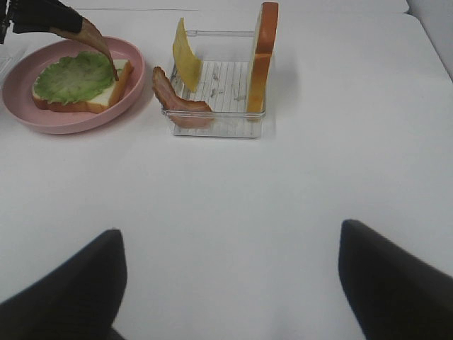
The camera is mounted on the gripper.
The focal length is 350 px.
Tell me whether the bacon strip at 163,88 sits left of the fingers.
yes

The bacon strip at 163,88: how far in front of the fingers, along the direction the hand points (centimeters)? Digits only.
34.2

